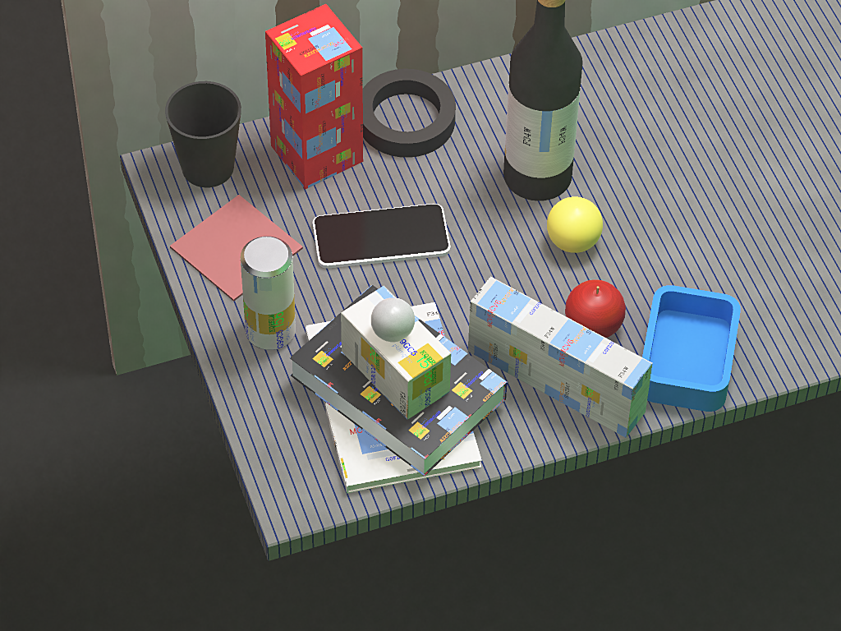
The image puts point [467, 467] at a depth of 2.7 meters.
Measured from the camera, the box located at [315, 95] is 2.8 meters away.
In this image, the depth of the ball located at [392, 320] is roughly 2.6 meters.
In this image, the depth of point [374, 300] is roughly 2.6 meters.
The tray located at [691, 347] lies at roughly 2.8 meters from the camera.
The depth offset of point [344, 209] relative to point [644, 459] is -0.6 meters.
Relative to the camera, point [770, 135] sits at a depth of 2.9 meters.
